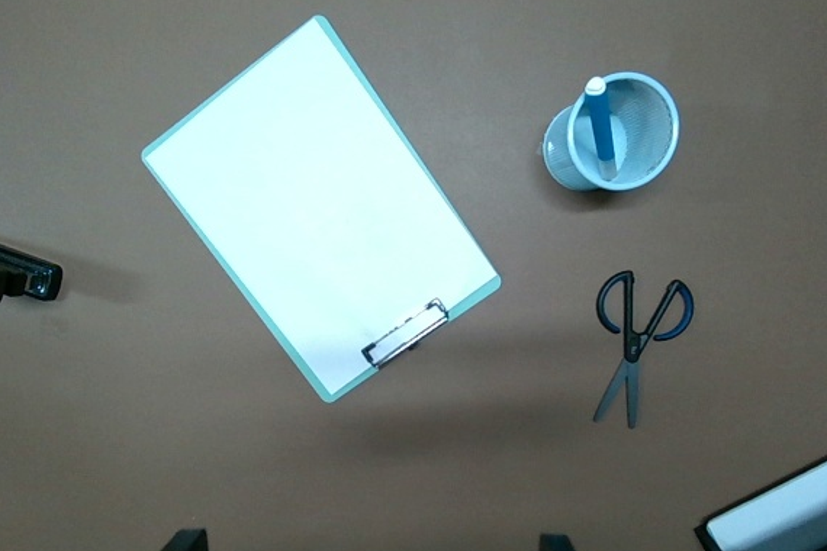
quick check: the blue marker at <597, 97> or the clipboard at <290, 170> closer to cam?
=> Should be the blue marker.
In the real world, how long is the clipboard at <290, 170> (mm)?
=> Estimated 306 mm.
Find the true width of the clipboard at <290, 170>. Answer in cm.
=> It's about 21.9 cm across.
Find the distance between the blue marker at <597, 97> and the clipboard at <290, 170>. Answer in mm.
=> I get 286 mm.
